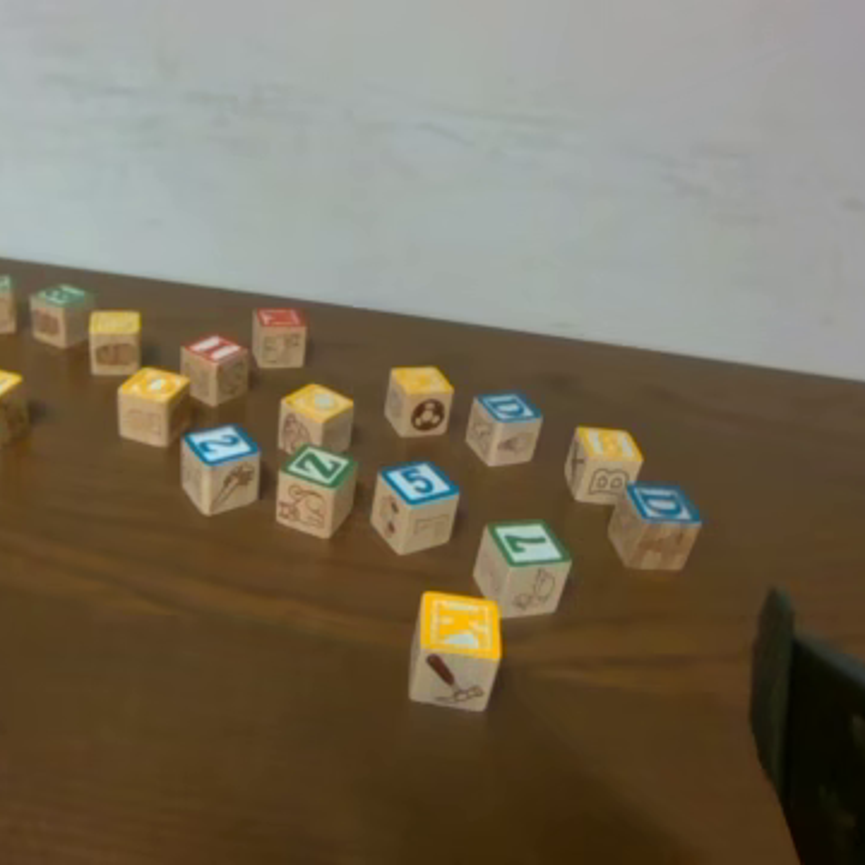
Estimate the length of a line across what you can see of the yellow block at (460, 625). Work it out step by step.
Physical size ≈ 2.9 cm
Opposite edges: (421, 620), (497, 630)
Size in the image = √((497 − 421)² + (630 − 620)²) = 77 px
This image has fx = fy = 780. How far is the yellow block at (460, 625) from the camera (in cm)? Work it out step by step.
Distance from the camera = focal length × physical size / size in the image = 780 × 2.9 / 77 = 29.4 cm
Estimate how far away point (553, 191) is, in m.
0.562
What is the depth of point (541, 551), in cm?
33.6
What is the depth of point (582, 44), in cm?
51.3
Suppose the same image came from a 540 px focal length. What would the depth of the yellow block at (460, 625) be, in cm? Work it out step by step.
Distance from the camera = focal length × physical size / size in the image = 540 × 2.9 / 77 = 20.3 cm
